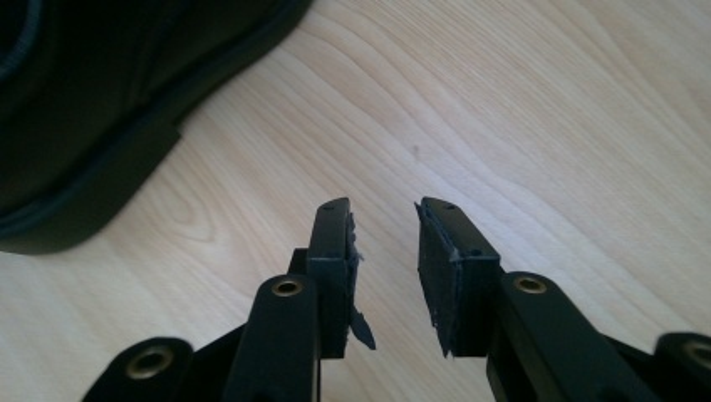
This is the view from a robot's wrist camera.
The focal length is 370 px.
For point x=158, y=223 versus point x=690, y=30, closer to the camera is point x=158, y=223.
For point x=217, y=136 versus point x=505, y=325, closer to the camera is point x=505, y=325.
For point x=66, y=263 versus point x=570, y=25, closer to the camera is point x=66, y=263.
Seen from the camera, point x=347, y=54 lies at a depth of 20.0 centimeters.
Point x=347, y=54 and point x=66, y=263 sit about 17.5 centimeters from each other.
